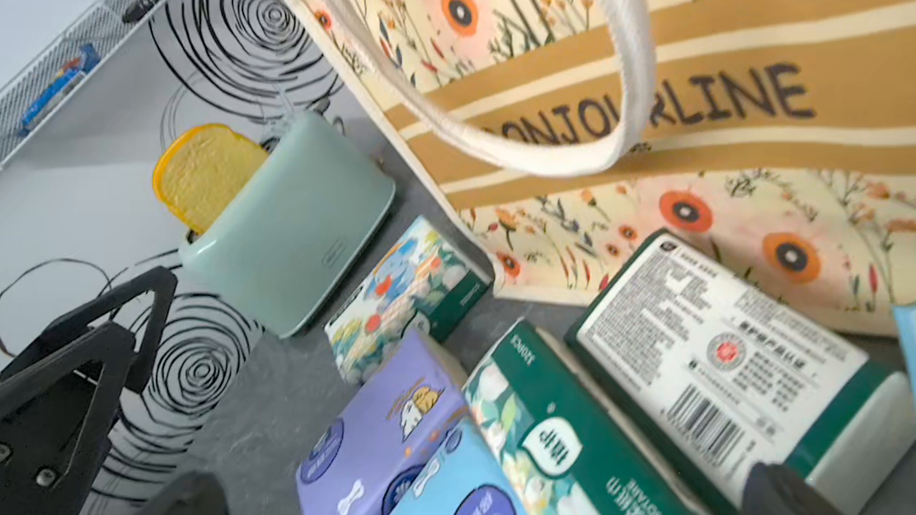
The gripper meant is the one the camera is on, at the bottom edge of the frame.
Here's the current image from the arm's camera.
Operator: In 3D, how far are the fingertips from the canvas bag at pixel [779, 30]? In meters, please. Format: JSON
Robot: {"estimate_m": 0.201}
